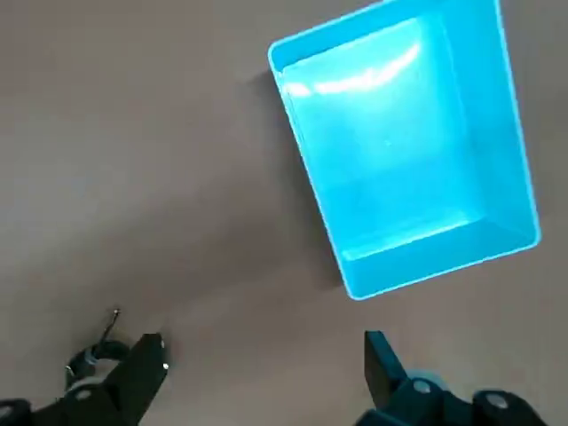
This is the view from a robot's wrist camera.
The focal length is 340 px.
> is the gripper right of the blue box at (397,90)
no
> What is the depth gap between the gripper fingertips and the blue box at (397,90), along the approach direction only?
327 mm
